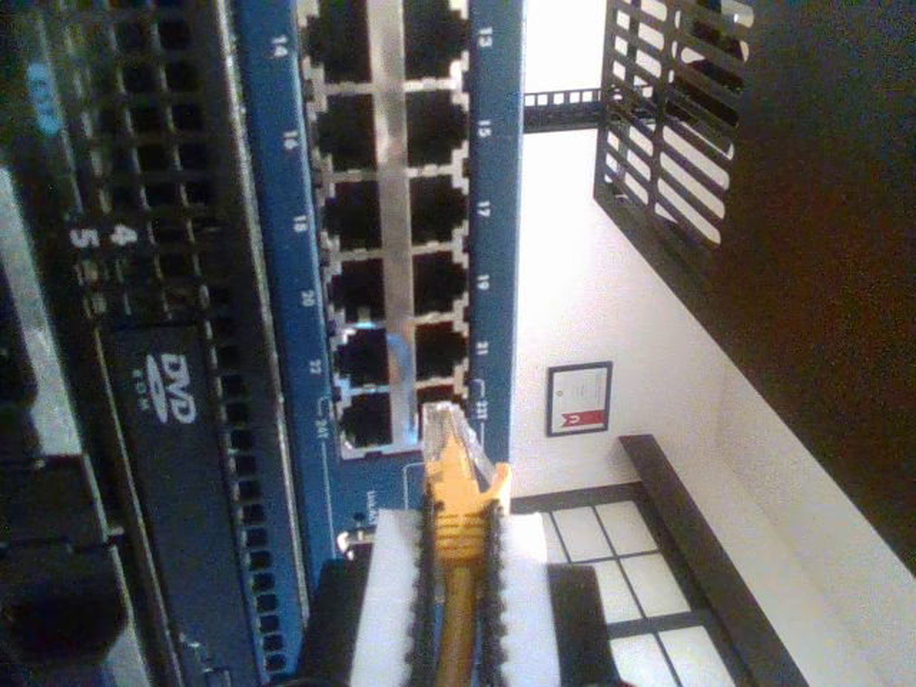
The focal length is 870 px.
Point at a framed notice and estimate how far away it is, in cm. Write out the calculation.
Position in the image: (577, 387)
Opposite edges: (547, 399), (608, 399)
Apparent size = 608 − 547 = 61 px
Real size ≈ 25.8 cm
Depth = focal length × real size ÷ apparent size = 870 × 25.8 ÷ 61 = 368.0 cm
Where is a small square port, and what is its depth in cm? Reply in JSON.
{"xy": [440, 279], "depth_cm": 15.5}
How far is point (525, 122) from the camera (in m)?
0.846
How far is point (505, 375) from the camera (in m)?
0.167
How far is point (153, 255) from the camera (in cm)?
13.0
